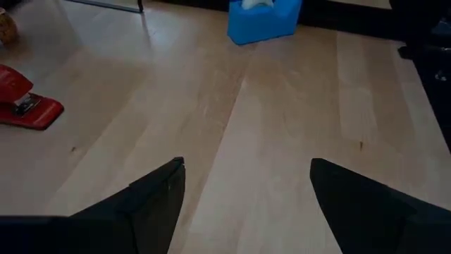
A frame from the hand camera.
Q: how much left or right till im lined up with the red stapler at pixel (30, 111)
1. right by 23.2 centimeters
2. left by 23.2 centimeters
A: 2
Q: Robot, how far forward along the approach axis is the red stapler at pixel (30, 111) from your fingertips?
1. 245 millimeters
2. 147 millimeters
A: 2
